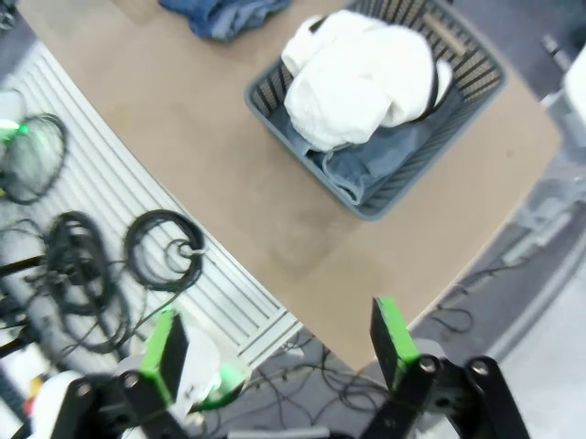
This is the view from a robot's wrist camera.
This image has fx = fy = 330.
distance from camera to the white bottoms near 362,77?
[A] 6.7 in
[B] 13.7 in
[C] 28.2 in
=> [B] 13.7 in
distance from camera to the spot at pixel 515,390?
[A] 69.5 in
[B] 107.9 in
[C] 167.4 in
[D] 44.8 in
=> [D] 44.8 in
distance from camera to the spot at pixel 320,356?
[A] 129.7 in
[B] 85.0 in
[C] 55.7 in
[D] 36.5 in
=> [C] 55.7 in
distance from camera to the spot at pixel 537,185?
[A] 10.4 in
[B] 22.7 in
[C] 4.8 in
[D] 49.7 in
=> [D] 49.7 in
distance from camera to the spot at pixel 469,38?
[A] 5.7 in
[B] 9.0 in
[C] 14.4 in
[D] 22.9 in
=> [C] 14.4 in
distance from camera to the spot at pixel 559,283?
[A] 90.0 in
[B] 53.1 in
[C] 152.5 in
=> [B] 53.1 in
